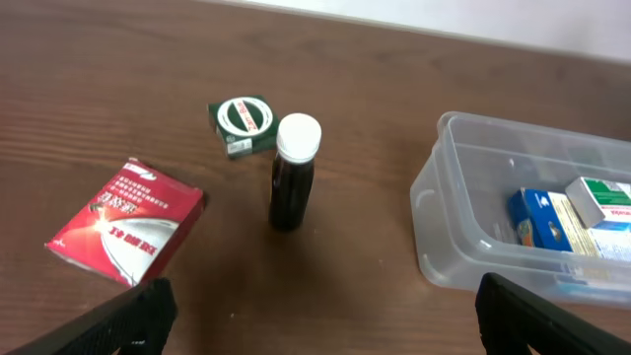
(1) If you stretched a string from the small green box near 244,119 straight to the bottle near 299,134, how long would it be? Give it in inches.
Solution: Approximately 5.4 inches.
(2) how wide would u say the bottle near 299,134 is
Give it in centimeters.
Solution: Approximately 3.1 centimeters.
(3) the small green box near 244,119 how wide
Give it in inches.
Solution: Approximately 2.5 inches.
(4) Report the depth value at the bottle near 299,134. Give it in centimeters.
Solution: Approximately 21.5 centimeters.
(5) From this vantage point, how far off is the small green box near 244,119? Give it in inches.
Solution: Approximately 13.0 inches.
